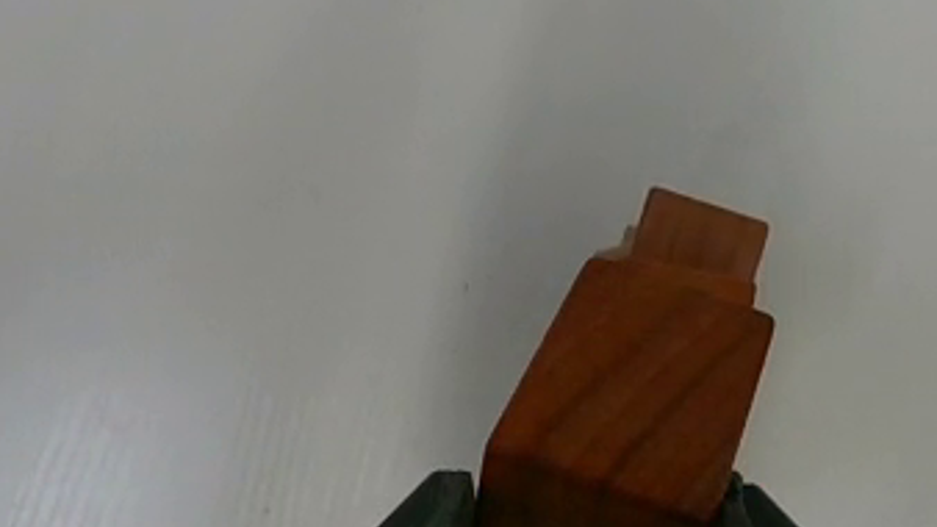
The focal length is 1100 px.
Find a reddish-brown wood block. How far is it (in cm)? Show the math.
Position in the image: (608, 459)
Edges: (516, 391), (730, 468)
Apparent size = √((730 - 516)² + (468 - 391)²) = 227 px
Actual size ≈ 2.9 cm
Depth = focal length · actual size / apparent size = 1100 · 2.9 / 227 = 14.1 cm
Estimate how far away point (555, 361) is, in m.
0.143
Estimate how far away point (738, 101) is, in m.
0.345
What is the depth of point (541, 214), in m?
0.341
